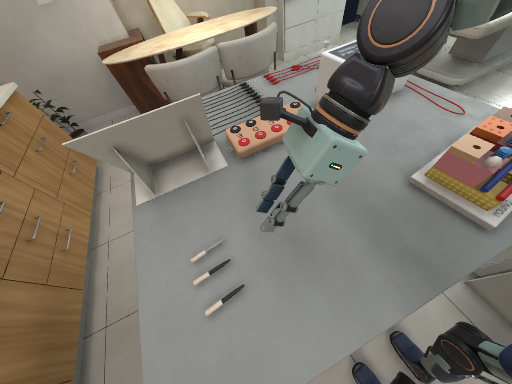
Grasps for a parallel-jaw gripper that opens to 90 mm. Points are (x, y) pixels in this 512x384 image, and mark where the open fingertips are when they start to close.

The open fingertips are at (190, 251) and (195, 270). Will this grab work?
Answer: Yes

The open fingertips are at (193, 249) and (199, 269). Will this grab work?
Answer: Yes

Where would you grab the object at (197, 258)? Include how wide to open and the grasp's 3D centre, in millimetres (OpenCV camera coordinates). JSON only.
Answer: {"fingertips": [[197, 245], [207, 263]], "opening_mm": 49, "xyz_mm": [-119, 139, 405]}

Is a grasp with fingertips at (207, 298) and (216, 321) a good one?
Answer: Yes

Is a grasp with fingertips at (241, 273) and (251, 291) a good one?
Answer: No

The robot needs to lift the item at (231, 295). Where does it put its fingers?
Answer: [[214, 294], [224, 314]]

